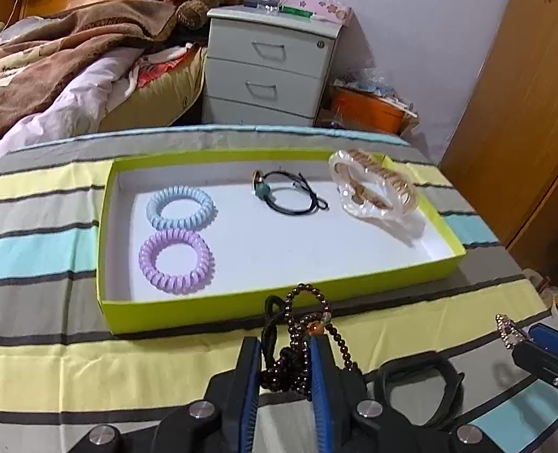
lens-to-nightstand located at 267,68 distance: 94.8 centimetres
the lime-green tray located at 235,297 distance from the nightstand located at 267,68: 93.4 centimetres
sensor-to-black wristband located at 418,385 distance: 18.8 centimetres
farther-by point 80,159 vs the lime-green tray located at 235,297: 12.0 centimetres
